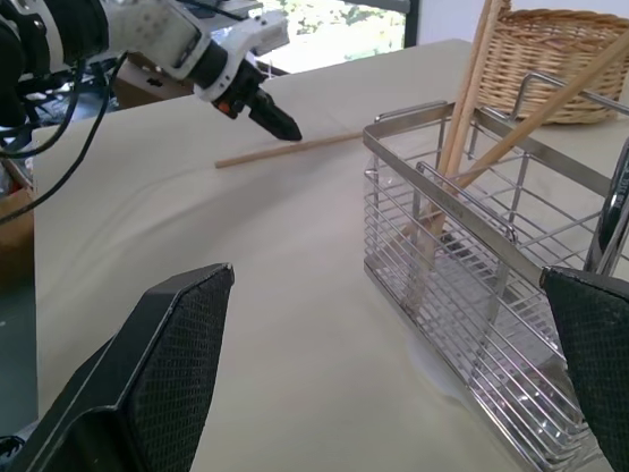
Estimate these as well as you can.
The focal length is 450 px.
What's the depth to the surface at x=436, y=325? Its depth is about 31.9cm.
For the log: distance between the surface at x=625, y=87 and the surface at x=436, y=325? Roughly 52.6cm.
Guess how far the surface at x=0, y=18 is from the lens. Approximately 28.5cm.
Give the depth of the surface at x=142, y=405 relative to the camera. That's 6.0cm.
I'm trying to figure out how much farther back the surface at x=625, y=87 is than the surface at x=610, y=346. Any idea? Roughly 53.8cm.
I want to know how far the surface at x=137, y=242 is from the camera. About 44.1cm.
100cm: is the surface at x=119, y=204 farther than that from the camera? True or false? false
